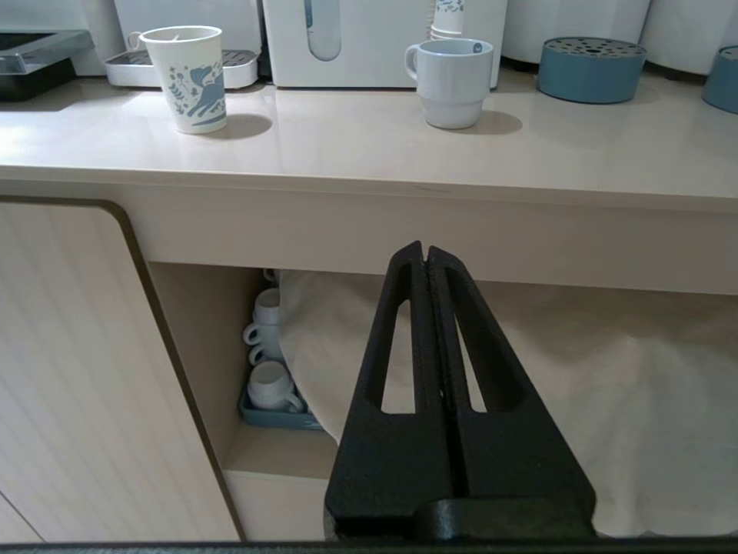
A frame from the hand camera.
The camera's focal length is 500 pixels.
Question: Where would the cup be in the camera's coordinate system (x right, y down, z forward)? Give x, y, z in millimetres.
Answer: 63, -206, 480

